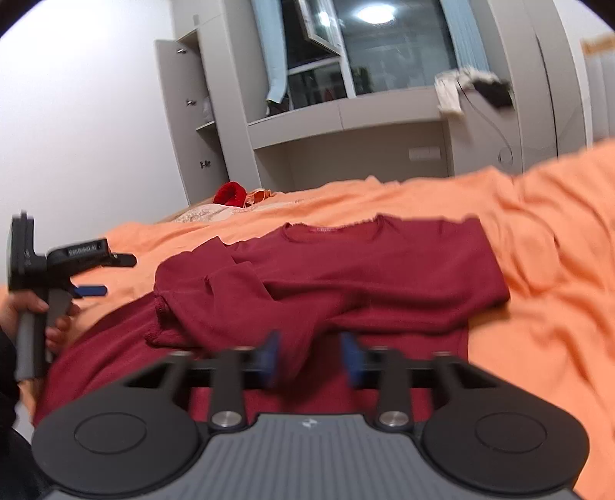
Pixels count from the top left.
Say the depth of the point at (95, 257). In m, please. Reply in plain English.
As far as I can tell, the point at (95, 257) is 0.26 meters from the camera.
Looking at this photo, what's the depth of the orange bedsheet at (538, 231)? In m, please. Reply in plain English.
The orange bedsheet at (538, 231) is at a depth of 0.28 meters.
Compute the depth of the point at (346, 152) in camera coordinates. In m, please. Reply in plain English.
The distance from the camera to the point at (346, 152) is 2.22 meters.
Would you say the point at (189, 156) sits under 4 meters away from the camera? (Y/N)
Y
